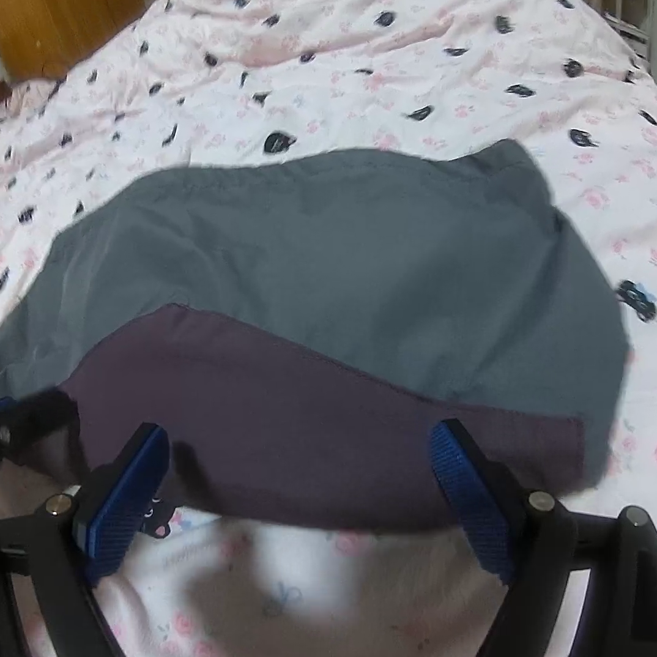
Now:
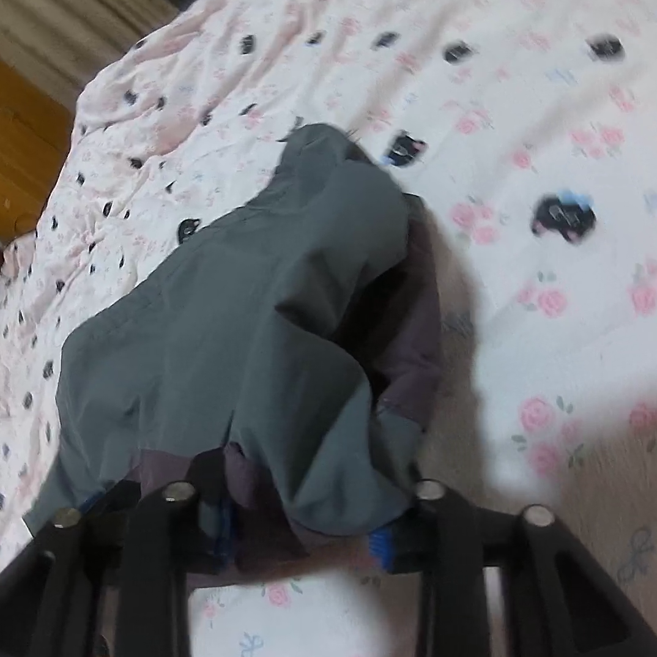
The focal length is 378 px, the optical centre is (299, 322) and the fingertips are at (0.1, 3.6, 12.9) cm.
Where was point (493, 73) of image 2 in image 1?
[614, 173]
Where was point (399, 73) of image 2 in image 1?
[535, 125]
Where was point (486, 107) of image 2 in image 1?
[606, 195]
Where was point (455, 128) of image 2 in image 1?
[581, 196]
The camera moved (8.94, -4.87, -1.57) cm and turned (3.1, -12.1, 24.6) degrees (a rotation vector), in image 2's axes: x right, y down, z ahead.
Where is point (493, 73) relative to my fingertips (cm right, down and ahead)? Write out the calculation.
Same point in image 1: (614, 173)
Lens distortion: too large to triangulate
Depth ≈ 17.3 cm
Right of the camera ≈ 12.0 cm
Down from the camera ≈ -15.4 cm
From the fingertips = (right, down, depth) - fingertips = (12.0, -15.4, 17.3) - (0.1, 3.6, 12.9) = (11.9, -19.0, 4.4) cm
Between the fingers? no
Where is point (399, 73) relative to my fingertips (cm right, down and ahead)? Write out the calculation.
Same point in image 1: (535, 125)
Lens distortion: too large to triangulate
Depth ≈ 23.5 cm
Right of the camera ≈ 7.6 cm
Down from the camera ≈ -19.0 cm
From the fingertips = (right, down, depth) - fingertips = (7.6, -19.0, 23.5) - (0.1, 3.6, 12.9) = (7.5, -22.6, 10.6) cm
Between the fingers? no
